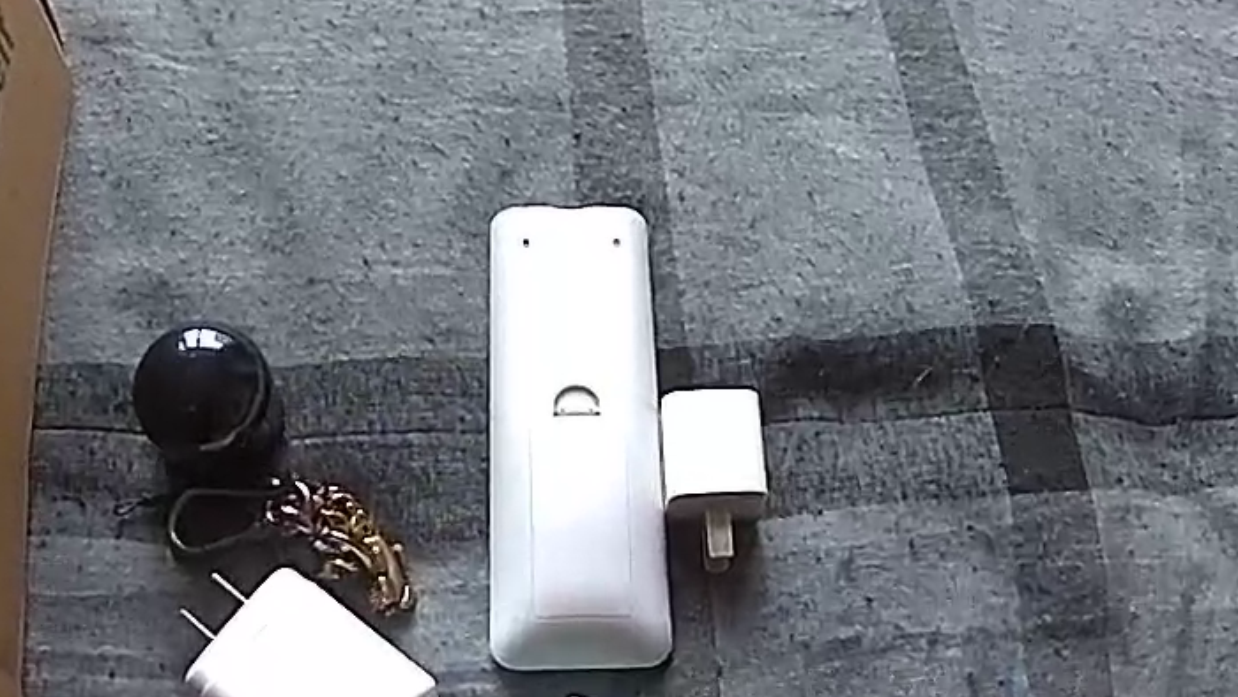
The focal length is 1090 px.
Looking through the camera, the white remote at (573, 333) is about 30 cm away.
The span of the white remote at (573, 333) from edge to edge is 4 cm.
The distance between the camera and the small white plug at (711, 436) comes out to 28 cm.
